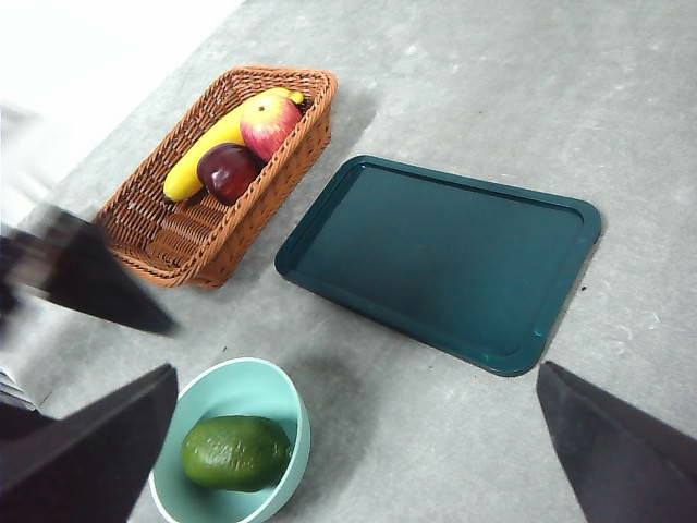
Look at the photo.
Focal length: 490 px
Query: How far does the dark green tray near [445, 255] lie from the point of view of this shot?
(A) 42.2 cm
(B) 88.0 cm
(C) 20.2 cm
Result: (A)
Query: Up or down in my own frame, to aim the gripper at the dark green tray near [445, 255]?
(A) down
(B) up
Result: (A)
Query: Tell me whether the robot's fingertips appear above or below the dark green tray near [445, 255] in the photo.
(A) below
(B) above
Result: (A)
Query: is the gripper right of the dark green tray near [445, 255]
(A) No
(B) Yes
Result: (A)
